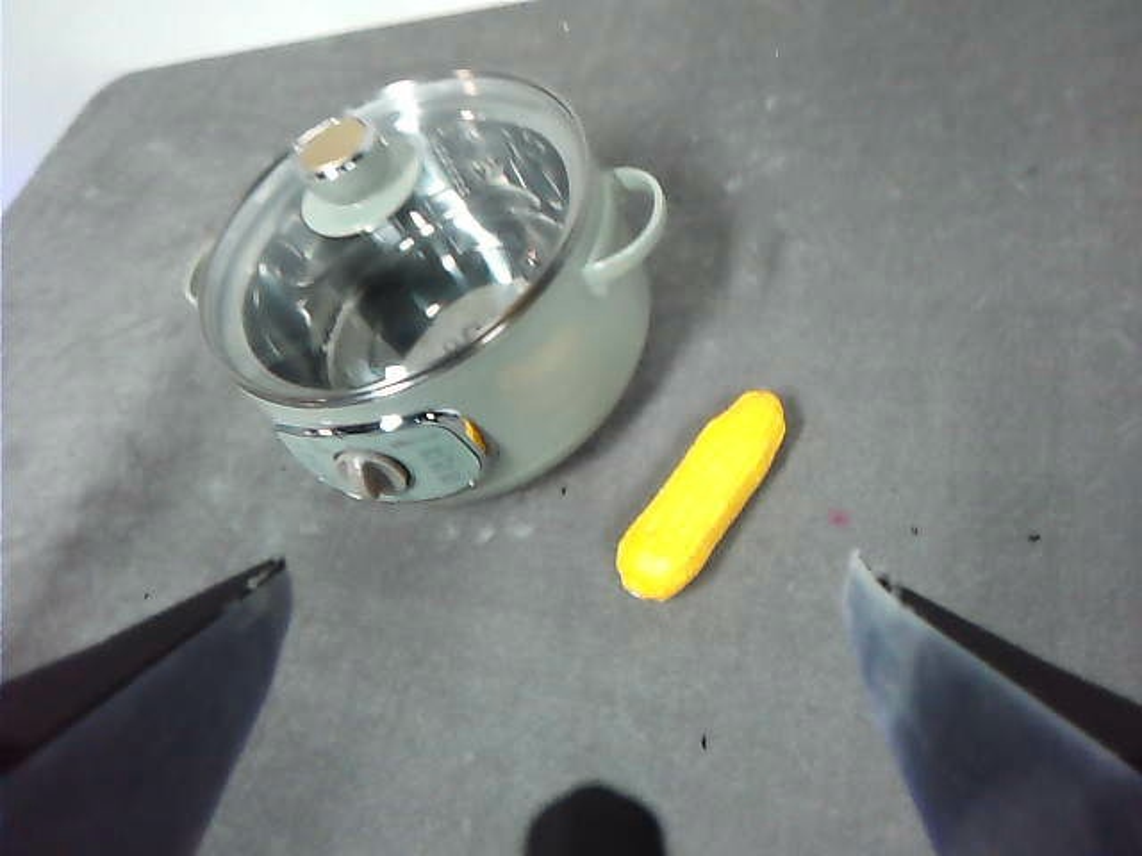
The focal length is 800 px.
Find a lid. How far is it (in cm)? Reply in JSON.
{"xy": [350, 286], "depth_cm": 52.6}
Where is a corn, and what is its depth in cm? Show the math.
Position in the image: (675, 534)
Endpoints: (631, 593), (777, 397)
Size in the image = sqrt((777 - 631)**2 + (593 - 397)**2) = 244 px
Actual size ~ 13.4 cm
Depth = focal length * actual size / size in the image = 800 * 13.4 / 244 = 43.9 cm
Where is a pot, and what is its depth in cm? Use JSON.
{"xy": [422, 293], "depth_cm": 55.2}
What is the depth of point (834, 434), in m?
0.45
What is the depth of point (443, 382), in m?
0.39
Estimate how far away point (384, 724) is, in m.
0.44
